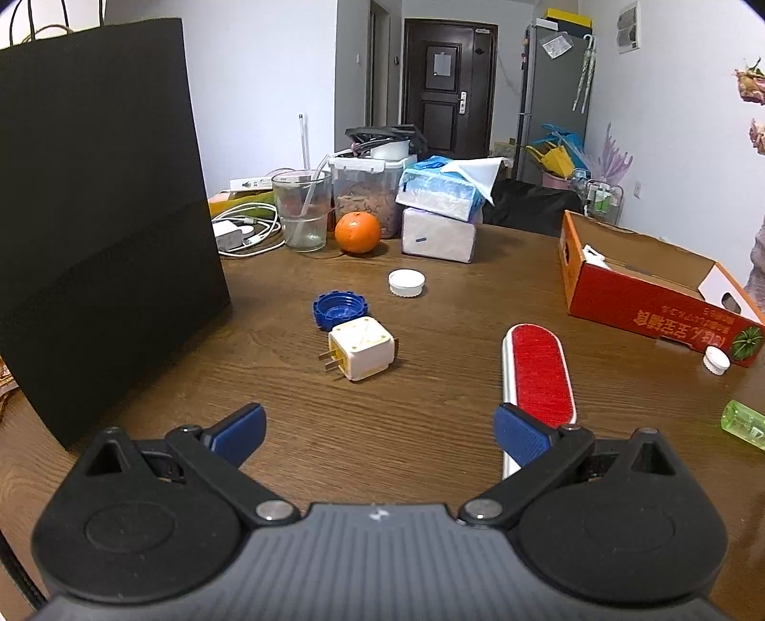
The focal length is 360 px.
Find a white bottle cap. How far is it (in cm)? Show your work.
Location: (407, 283)
Edge pixels: (389, 283), (424, 283)
Size in pixels = 424 - 389 = 35 px
Actual size ≈ 4.1 cm
Distance = focal length * actual size / size in pixels = 360 * 4.1 / 35 = 42.2 cm
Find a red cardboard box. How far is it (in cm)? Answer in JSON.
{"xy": [660, 290], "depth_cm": 32.4}
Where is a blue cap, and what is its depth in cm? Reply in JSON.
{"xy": [349, 309], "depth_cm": 38.0}
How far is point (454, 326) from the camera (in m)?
0.373
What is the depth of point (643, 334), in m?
0.364
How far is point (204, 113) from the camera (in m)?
2.549
